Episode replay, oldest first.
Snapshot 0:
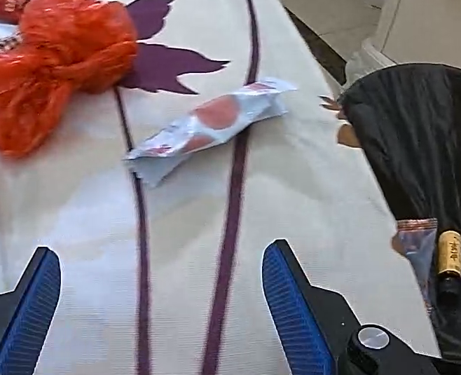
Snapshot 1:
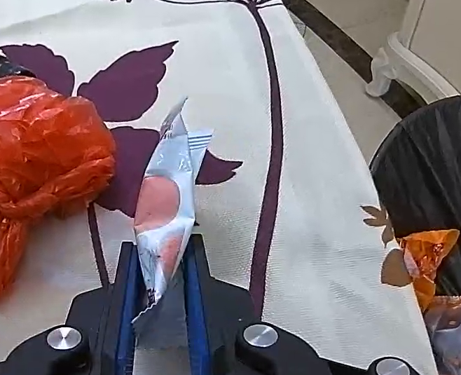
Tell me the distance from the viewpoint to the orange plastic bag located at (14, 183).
11.9 centimeters

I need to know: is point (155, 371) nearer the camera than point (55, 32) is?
yes

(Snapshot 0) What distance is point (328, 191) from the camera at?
17.0 centimeters

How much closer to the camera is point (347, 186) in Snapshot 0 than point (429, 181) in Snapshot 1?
11.9 centimeters

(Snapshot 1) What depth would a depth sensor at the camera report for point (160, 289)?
10.4 centimeters

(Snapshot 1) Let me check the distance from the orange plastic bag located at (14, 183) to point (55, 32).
12.6 centimeters

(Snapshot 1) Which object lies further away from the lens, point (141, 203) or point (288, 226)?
point (288, 226)

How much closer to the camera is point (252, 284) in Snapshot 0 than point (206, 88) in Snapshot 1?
3.9 centimeters

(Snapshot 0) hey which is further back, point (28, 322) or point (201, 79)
point (201, 79)

